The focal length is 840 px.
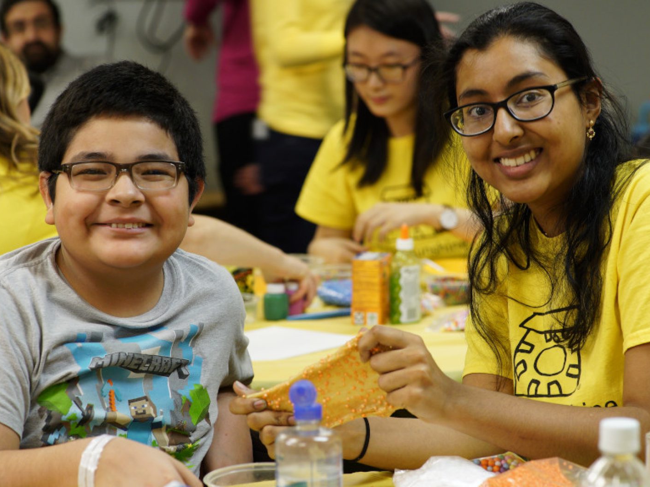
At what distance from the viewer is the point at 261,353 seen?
2.21 metres

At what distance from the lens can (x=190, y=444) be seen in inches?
61.3

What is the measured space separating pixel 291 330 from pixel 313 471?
4.33ft

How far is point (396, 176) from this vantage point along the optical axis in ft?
10.9

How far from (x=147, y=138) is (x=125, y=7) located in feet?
15.9

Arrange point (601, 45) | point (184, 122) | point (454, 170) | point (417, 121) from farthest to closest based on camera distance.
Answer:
1. point (601, 45)
2. point (417, 121)
3. point (454, 170)
4. point (184, 122)

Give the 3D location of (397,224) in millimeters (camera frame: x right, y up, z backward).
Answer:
(255, 66, -2956)

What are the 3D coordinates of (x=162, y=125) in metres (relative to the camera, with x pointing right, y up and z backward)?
(-0.29, 0.21, -1.52)

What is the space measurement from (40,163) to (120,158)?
0.20 m

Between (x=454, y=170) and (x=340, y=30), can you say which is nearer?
(x=454, y=170)

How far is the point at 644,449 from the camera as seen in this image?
1.31 m

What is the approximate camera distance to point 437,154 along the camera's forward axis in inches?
105

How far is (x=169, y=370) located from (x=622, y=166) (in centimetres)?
91

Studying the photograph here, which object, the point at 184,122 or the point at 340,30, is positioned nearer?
the point at 184,122

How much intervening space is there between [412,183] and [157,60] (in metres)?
3.47

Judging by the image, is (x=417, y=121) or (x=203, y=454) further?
(x=417, y=121)

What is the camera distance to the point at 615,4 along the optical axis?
5.11 meters

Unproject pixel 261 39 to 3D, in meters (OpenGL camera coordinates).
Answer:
(-0.30, 0.95, -3.92)

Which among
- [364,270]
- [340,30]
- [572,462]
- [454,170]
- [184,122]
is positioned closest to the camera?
[572,462]

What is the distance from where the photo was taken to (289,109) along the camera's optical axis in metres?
3.90

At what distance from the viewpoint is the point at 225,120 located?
170 inches

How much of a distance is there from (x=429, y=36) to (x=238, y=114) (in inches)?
55.2

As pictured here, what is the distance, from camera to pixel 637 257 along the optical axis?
140 cm
